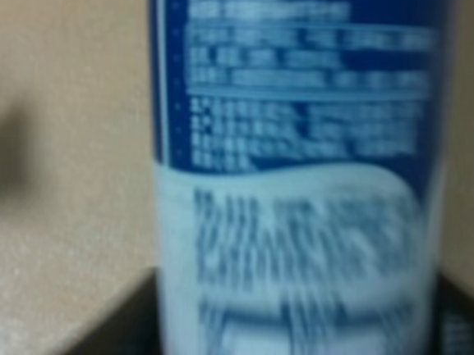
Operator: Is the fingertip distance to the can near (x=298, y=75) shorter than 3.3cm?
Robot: nope
